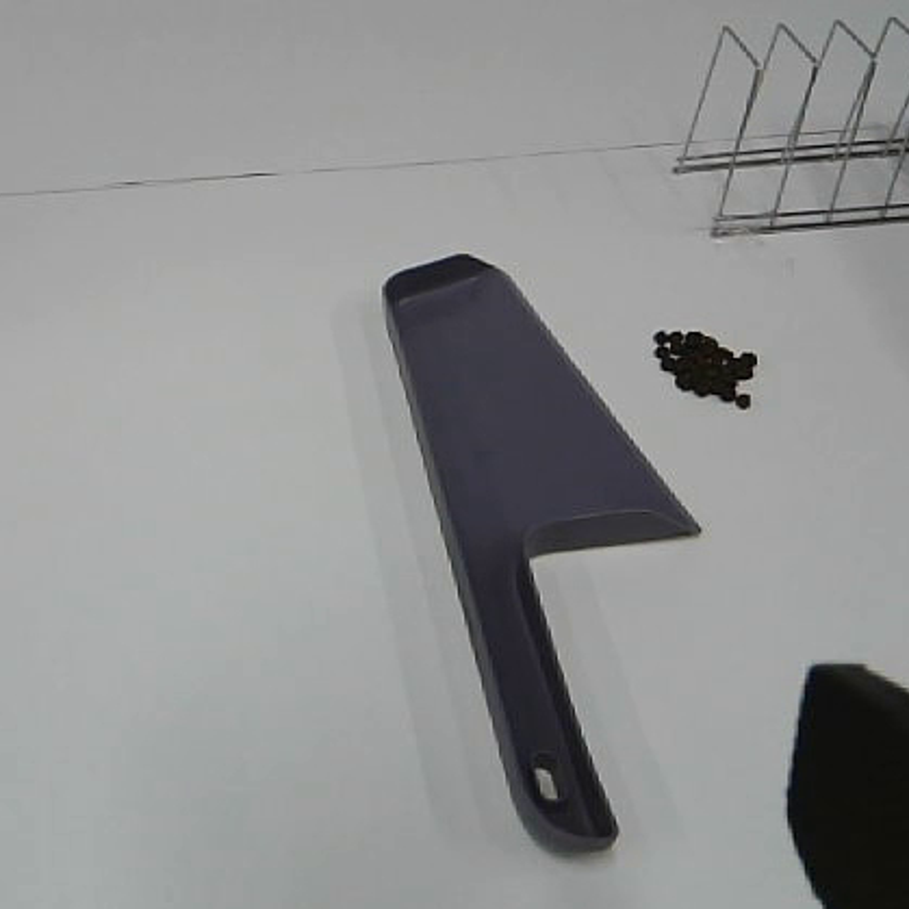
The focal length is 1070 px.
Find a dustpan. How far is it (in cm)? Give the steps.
Pixel: (528, 456)
Endpoints: (454, 572), (687, 511)
Size in the image = √((687 − 454)² + (572 − 511)²) = 241 px
Real size ≈ 11.0 cm
Depth = focal length × real size ÷ size in the image = 1070 × 11.0 ÷ 241 = 48.8 cm
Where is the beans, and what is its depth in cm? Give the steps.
Pixel: (710, 365)
Endpoints: (653, 352), (752, 379)
Size in the image = √((752 − 653)² + (379 − 352)²) = 103 px
Real size ≈ 4.9 cm
Depth = focal length × real size ÷ size in the image = 1070 × 4.9 ÷ 103 = 50.9 cm
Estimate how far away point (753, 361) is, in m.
0.546
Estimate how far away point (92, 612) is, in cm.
44.1
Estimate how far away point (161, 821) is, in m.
0.380
